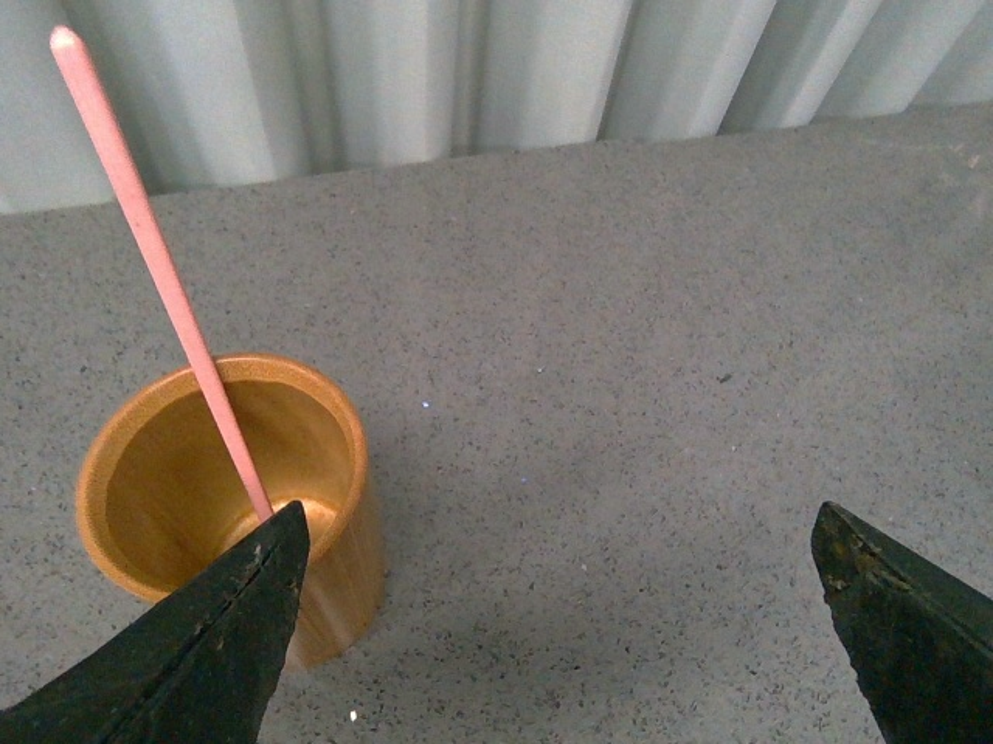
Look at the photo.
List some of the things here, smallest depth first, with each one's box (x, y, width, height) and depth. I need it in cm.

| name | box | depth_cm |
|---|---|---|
| pink straw | [50, 26, 223, 495] | 14.9 |
| orange plastic cup | [76, 353, 309, 315] | 20.7 |

